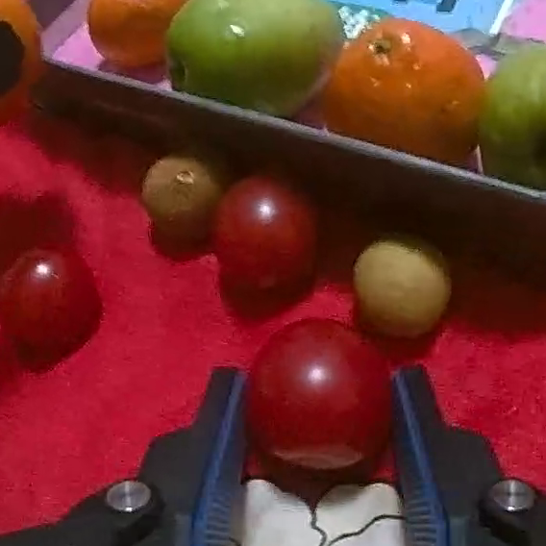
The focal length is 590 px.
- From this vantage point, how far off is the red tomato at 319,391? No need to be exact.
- approximately 11cm
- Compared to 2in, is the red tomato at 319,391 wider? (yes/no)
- no
